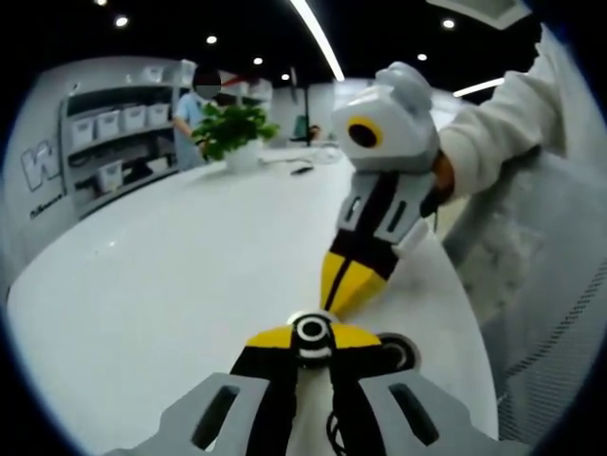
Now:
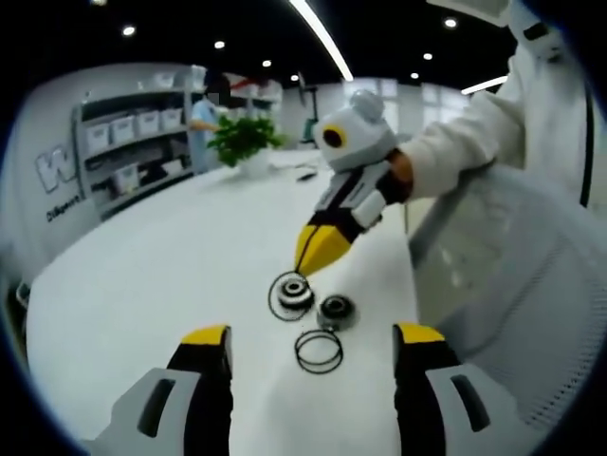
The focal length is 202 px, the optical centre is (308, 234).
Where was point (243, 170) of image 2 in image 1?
[230, 164]
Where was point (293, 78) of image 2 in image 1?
[284, 77]
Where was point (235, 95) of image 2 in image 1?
[225, 92]
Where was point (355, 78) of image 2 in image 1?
[346, 78]
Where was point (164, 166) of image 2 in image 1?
[149, 164]
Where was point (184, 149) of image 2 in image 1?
[170, 147]
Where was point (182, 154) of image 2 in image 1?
[168, 152]
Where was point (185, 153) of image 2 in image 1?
[171, 151]
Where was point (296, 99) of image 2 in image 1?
[287, 96]
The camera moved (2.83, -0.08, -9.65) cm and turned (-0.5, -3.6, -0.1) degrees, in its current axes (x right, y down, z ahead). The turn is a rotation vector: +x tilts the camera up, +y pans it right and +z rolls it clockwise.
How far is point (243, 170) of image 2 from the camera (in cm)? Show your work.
In image 1: (230, 164)
Lens distortion: too large to triangulate
Estimated depth: about 85.3 cm
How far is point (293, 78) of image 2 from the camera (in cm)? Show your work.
In image 1: (284, 77)
Lens distortion: too large to triangulate
Estimated depth: about 380.8 cm
